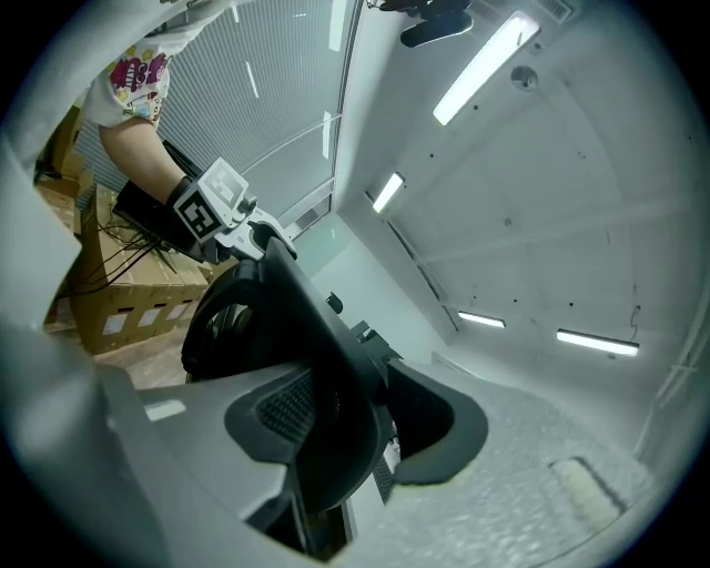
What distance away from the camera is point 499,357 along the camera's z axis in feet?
8.828

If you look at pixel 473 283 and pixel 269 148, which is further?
pixel 473 283

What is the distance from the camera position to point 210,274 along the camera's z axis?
144.3 cm

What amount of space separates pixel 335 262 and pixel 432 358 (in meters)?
3.632

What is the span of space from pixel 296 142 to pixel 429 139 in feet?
5.611

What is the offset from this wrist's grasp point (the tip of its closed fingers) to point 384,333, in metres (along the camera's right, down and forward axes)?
(0.709, 1.212, 3.740)

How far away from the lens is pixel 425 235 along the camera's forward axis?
3.314 meters

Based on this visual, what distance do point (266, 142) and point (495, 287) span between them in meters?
3.813

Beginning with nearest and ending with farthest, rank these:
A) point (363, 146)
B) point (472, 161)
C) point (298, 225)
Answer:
point (472, 161)
point (363, 146)
point (298, 225)

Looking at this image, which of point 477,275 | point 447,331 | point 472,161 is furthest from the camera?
point 447,331

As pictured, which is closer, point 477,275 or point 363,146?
point 363,146

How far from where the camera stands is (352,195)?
140.18 inches

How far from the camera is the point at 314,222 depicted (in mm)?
3551

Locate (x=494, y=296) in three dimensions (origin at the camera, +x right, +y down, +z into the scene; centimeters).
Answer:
(267.3, 32.0, 267.5)

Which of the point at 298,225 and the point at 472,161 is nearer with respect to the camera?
the point at 472,161

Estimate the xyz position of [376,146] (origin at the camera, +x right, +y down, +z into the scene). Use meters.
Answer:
(0.366, -2.232, 2.374)

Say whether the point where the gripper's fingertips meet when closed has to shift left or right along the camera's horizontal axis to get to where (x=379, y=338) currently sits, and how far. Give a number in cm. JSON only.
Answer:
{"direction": "right", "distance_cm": 29.6}

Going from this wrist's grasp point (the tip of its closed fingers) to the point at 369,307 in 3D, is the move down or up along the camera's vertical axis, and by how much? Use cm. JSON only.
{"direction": "down", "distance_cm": 58.3}

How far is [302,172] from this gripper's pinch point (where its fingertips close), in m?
2.206

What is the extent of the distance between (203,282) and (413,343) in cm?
430.3

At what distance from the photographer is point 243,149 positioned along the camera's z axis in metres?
0.970

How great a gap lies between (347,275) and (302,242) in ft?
4.054

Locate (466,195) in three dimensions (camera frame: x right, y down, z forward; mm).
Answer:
(1550, -1171, 1939)

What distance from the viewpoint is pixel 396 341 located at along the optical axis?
391.1 centimetres

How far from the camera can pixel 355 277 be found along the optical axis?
3749mm

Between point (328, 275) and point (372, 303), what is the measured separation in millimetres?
1166

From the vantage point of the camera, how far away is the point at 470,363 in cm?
321.3
